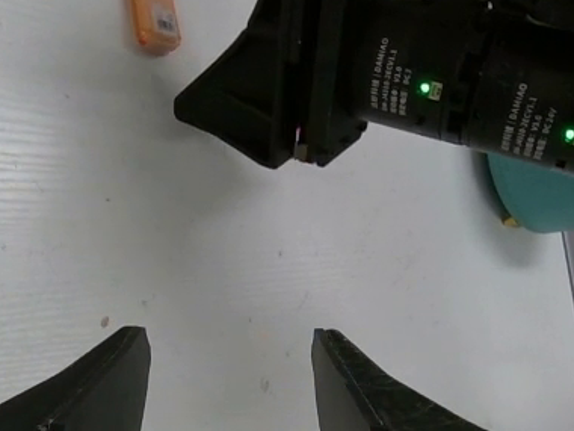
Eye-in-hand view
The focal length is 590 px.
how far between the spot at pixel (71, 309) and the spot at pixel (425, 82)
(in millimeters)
Estimated: 187 mm.
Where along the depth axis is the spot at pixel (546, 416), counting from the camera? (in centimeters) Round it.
The spot at pixel (546, 416) sits about 57 cm away.
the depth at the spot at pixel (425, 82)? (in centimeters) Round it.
Maybe 25 cm.
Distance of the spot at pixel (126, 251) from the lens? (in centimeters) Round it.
30 cm, roughly.
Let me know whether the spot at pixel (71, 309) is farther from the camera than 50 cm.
no
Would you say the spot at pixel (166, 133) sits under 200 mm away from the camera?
no
